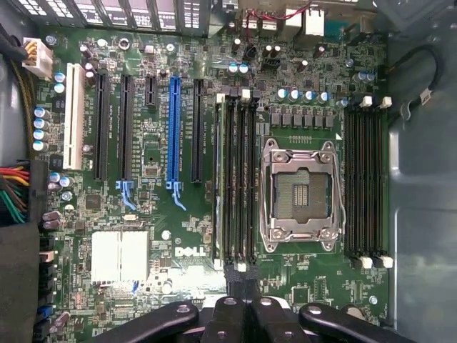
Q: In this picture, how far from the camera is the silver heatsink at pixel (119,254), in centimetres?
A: 23.2 centimetres.
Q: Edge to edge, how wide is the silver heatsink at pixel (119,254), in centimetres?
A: 4.4 centimetres.
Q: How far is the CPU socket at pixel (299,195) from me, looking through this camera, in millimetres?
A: 259 millimetres.
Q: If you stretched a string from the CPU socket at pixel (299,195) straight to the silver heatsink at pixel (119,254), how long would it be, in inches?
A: 6.5 inches.
